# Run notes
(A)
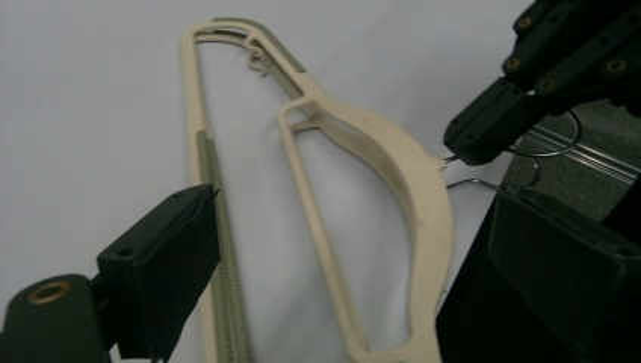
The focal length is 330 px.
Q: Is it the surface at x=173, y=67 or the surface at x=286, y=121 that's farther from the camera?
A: surface at x=173, y=67
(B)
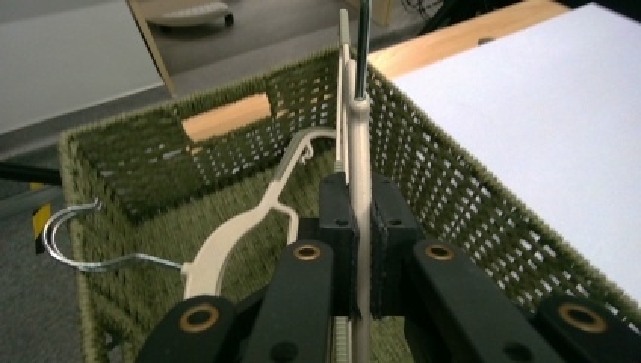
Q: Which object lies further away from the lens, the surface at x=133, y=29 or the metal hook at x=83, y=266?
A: surface at x=133, y=29
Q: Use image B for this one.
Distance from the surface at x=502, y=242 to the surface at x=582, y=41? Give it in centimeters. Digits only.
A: 53
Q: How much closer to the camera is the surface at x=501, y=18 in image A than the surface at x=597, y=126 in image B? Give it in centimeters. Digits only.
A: 10
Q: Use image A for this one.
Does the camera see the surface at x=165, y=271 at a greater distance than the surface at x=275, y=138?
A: No
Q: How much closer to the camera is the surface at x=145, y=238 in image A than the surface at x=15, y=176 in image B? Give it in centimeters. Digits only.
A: 91
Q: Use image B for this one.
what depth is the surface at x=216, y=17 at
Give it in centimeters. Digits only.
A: 168
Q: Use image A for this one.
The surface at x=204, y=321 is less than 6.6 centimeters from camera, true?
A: No
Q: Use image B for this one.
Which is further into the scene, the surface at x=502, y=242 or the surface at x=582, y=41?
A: surface at x=582, y=41
